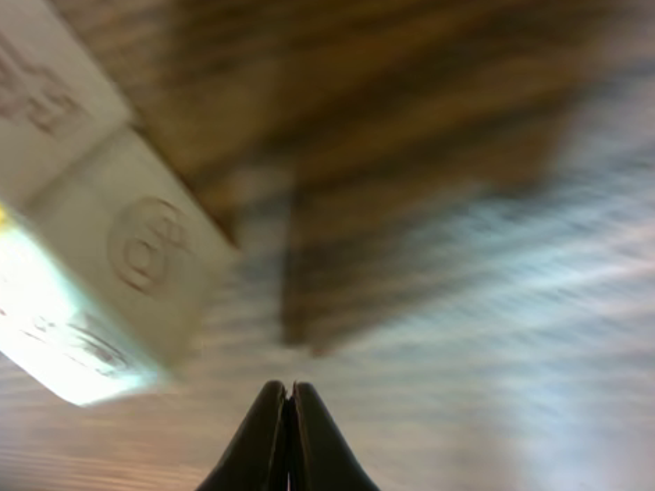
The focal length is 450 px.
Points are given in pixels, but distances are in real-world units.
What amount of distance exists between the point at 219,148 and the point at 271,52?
19 mm

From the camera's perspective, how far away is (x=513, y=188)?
0.07m

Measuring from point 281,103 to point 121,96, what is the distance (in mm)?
27

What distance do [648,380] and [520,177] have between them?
51mm

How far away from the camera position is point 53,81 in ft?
0.19

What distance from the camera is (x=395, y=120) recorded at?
0.223 feet

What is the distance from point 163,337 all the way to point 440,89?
0.178ft

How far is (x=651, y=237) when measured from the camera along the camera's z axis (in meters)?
0.07

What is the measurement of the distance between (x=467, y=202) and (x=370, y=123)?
2.0 cm

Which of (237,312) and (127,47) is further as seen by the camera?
(237,312)

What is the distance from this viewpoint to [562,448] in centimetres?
10.8

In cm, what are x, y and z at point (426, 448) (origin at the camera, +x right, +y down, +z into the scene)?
(2.5, 5.2, 11.8)

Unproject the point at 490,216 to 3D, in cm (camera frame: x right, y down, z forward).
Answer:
(2.6, -0.5, 7.5)

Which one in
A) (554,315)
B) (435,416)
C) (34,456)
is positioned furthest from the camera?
(34,456)

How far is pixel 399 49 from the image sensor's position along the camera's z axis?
0.06 m

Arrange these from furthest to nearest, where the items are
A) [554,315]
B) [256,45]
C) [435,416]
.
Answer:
[435,416], [554,315], [256,45]

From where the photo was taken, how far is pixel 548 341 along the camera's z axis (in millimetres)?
89

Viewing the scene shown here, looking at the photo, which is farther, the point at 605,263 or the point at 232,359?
the point at 232,359

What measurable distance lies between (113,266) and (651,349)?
0.303 feet

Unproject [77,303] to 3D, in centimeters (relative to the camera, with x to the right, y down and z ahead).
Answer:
(-3.4, 0.8, 5.8)

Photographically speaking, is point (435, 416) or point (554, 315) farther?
point (435, 416)

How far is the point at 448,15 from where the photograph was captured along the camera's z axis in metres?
0.06

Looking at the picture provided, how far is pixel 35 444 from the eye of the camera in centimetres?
17.2
